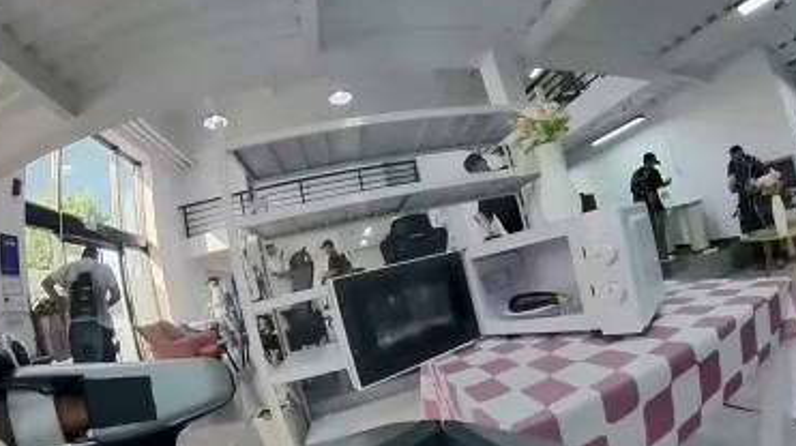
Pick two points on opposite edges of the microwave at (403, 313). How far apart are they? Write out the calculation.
Real size ≈ 24.2 cm
Edges: (393, 266), (416, 368)
Size in the image = √((416 - 393)² + (368 - 266)²) = 105 px
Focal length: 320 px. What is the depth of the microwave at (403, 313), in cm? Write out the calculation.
Depth = focal length · real size / size in the image = 320 · 24.2 / 105 = 73.8 cm
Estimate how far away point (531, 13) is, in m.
2.317
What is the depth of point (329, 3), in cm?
176.9
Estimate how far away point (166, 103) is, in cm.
190.4
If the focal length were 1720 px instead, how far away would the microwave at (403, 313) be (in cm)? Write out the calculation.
Depth = focal length · real size / size in the image = 1720 · 24.2 / 105 = 396.4 cm
